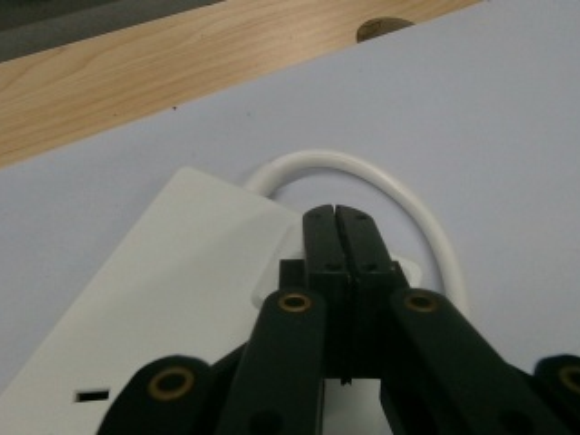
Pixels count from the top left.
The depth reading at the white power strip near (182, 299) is 10.7 centimetres.
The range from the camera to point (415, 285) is 9.3 centimetres.
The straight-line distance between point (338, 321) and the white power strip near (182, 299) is 4.8 centimetres.
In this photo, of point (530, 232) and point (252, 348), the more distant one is point (530, 232).
